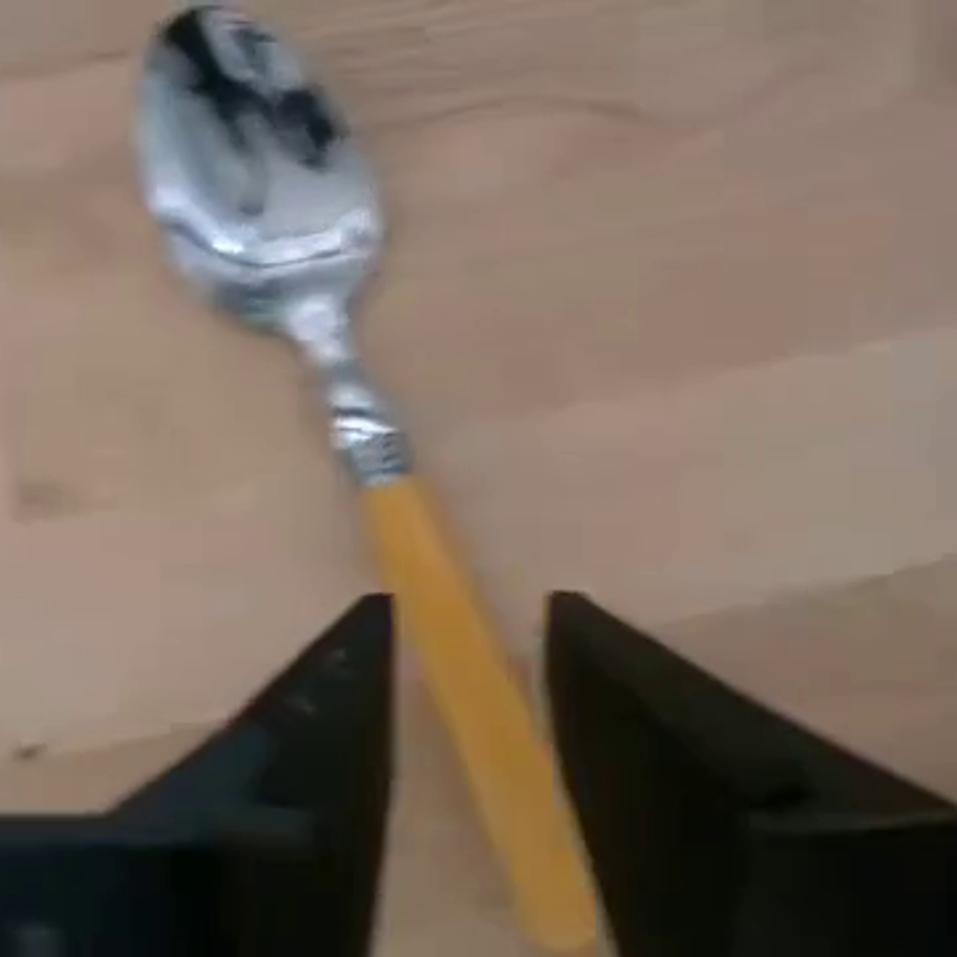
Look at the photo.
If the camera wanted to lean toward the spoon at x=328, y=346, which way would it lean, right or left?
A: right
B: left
B
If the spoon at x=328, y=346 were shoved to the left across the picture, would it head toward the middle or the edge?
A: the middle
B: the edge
B
